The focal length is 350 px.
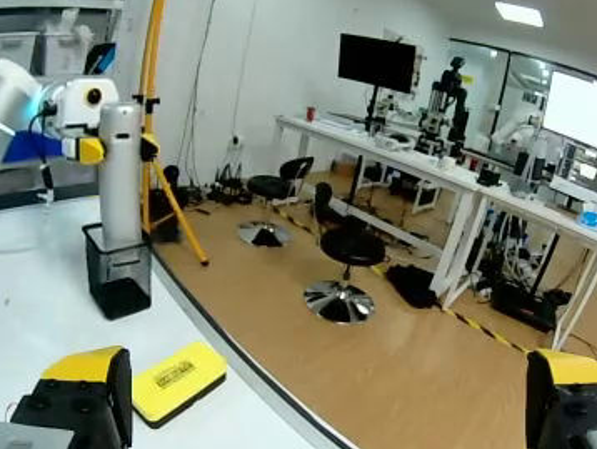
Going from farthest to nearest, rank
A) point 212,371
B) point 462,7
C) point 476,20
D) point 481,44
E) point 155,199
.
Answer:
point 481,44, point 476,20, point 462,7, point 155,199, point 212,371

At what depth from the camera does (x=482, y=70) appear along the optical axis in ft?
15.85

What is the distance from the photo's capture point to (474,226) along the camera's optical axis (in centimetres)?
177.5

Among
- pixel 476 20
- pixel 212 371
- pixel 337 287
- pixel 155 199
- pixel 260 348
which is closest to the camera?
pixel 212 371

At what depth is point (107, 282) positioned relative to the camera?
0.38 metres

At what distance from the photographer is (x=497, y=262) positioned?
2.39 metres

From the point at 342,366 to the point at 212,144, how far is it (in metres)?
2.19

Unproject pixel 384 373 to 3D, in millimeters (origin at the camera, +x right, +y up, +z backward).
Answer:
(355, -642, -1383)

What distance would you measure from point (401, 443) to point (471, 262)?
1.67m

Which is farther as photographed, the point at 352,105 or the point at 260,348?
the point at 352,105

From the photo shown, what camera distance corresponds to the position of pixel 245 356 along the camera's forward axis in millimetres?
391

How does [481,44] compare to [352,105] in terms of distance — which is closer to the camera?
[352,105]

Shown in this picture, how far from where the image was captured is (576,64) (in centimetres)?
371.7

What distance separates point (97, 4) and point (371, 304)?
7.032 feet

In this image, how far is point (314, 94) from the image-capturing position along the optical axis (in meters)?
3.49

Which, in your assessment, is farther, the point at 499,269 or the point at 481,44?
the point at 481,44

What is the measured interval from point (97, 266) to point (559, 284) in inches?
127.75

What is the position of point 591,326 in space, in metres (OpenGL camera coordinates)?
(2.067, -0.782, -1.797)

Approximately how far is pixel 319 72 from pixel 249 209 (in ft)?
5.62

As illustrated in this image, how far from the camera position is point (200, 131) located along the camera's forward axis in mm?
2781

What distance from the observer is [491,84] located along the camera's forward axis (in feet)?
15.75

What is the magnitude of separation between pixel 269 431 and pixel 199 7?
9.306ft

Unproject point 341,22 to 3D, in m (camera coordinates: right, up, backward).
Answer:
(0.424, 2.165, -3.319)
